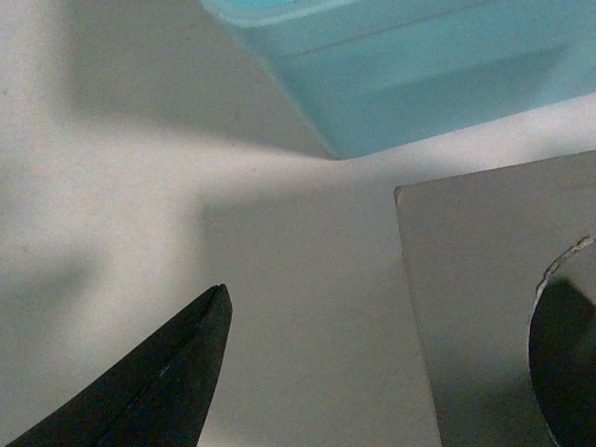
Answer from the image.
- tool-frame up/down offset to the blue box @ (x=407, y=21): Up: 4.9 centimeters.
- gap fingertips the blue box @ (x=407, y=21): 6.0 centimeters.
